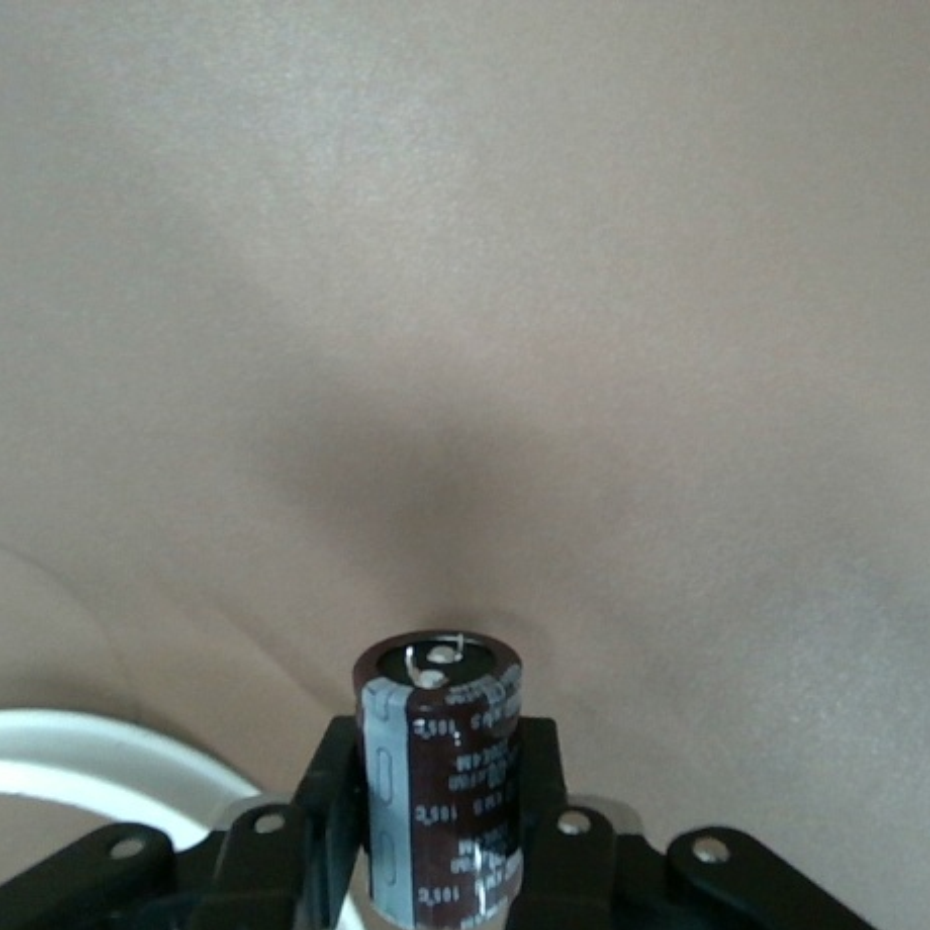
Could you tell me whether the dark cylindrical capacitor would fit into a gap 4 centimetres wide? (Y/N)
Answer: Y
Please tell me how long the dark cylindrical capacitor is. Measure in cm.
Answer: 5.1
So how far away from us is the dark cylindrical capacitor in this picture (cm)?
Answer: 12.9
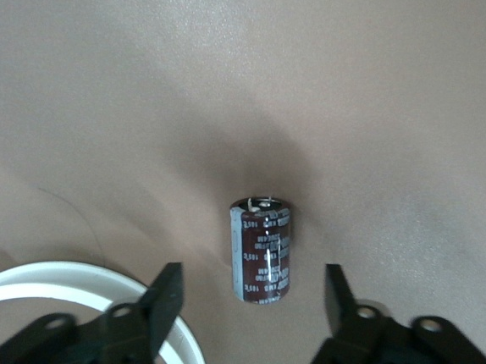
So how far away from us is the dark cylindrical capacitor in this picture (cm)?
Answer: 15.4
